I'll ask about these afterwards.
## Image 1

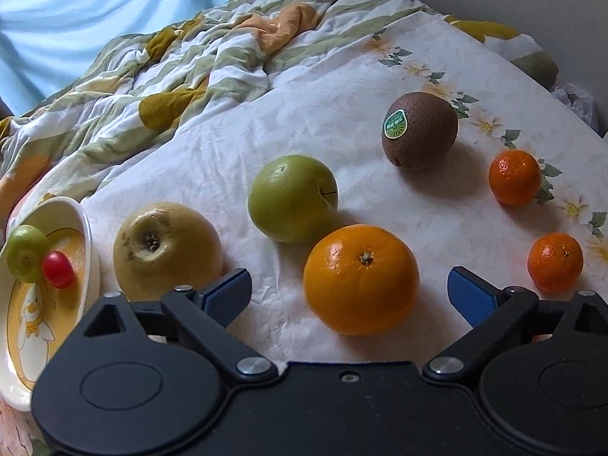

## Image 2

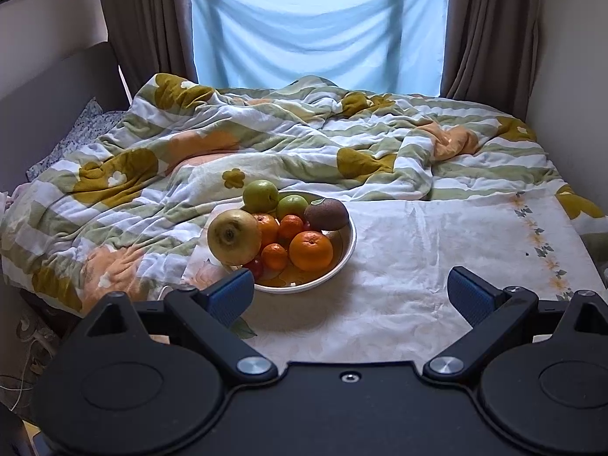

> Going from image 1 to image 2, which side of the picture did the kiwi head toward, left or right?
left
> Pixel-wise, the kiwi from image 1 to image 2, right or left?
left
